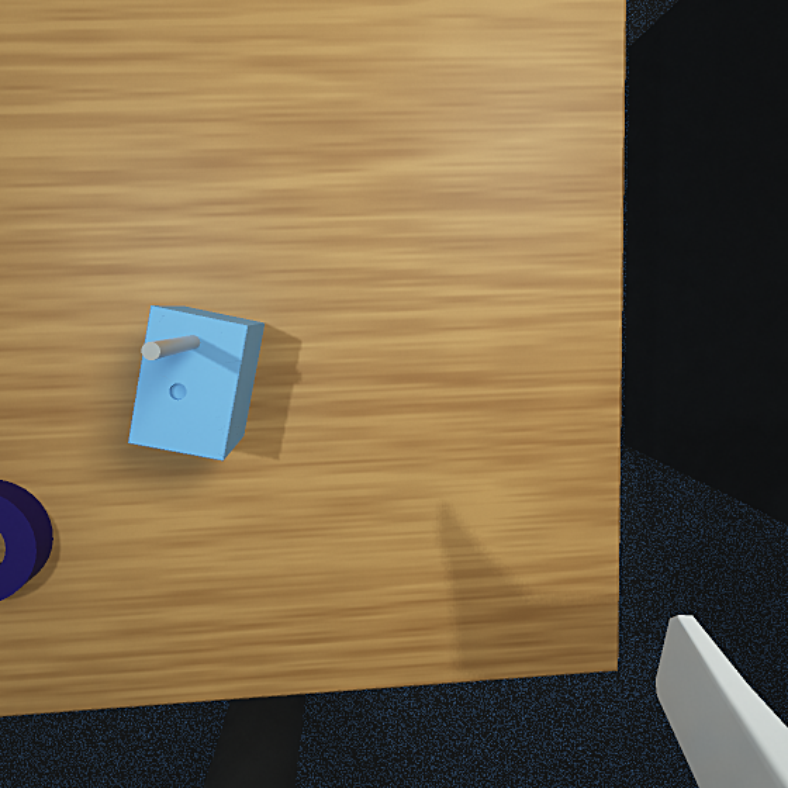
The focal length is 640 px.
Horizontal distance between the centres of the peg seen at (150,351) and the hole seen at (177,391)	2 centimetres
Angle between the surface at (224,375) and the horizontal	0 degrees
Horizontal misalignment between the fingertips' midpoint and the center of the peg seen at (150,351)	7 centimetres
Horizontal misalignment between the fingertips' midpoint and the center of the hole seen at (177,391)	7 centimetres
